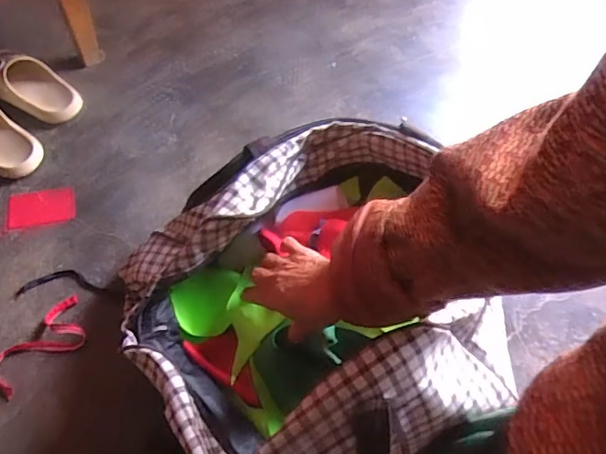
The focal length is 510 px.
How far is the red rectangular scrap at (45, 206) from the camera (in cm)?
80.7
